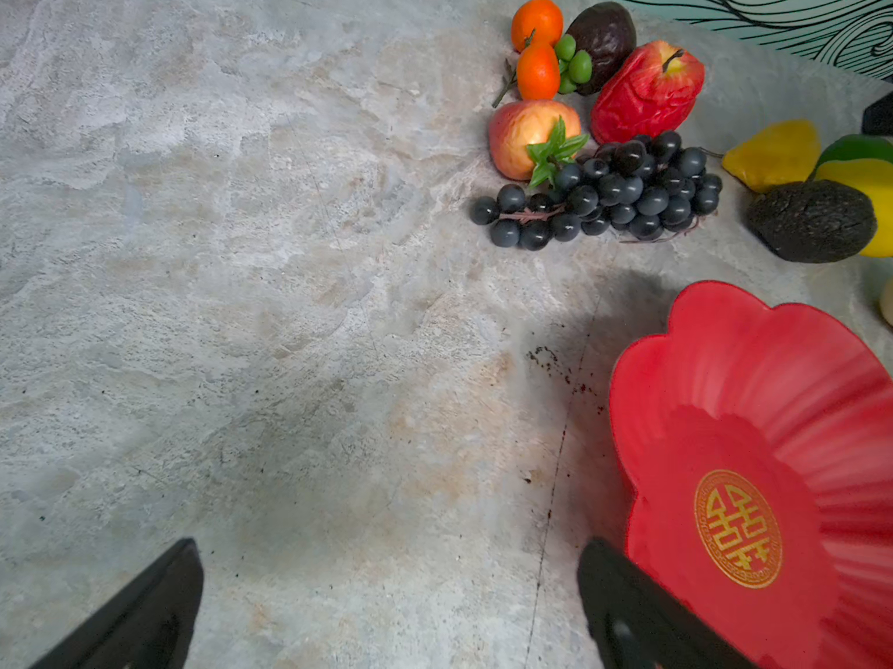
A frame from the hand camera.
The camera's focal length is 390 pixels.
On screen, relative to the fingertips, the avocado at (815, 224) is higher.
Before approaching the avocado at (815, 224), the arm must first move 341 millimetres to the right and 19 millimetres up.
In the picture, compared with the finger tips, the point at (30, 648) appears lower.
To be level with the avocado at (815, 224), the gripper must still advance 247 millimetres.
